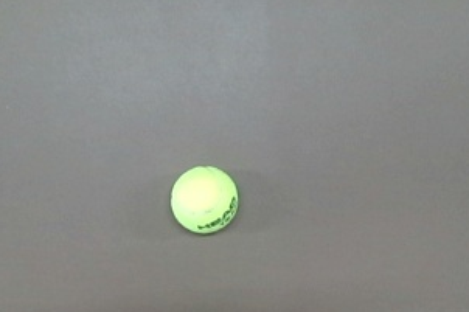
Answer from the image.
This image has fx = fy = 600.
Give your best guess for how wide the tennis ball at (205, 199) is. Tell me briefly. About 6.7 cm across.
